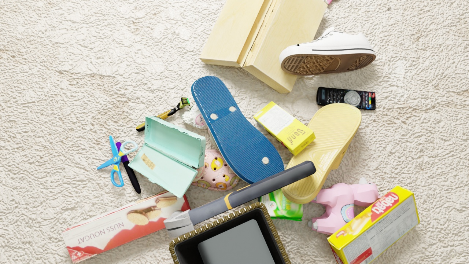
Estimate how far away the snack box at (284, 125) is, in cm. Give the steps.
Edges: (262, 108), (306, 146)
True size across the view ≈ 13.0 cm
Size in pixels = √((306 − 262)² + (146 − 108)²) = 58 px
Focal length ≈ 340 px
Distance = focal length × true size ÷ size in pixels = 340 × 13.0 ÷ 58 = 76.2 cm
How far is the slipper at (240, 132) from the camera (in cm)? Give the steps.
Edges: (193, 82), (268, 176)
True size across the view ≈ 27.0 cm
Size in pixels = √((268 − 193)² + (176 − 82)²) = 120 px
Distance = focal length × true size ÷ size in pixels = 340 × 27.0 ÷ 120 = 76.5 cm
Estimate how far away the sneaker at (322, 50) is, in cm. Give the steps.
Edges: (278, 58), (370, 45)
True size across the view ≈ 21.3 cm
Size in pixels = √((370 − 278)² + (58 − 45)²) = 93 px
Distance = focal length × true size ÷ size in pixels = 340 × 21.3 ÷ 93 = 77.9 cm
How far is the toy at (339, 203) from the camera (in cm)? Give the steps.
Edges: (313, 230), (373, 183)
True size across the view ≈ 16.6 cm
Size in pixels = √((373 − 313)² + (230 − 183)²) = 76 px
Distance = focal length × true size ÷ size in pixels = 340 × 16.6 ÷ 76 = 74.3 cm
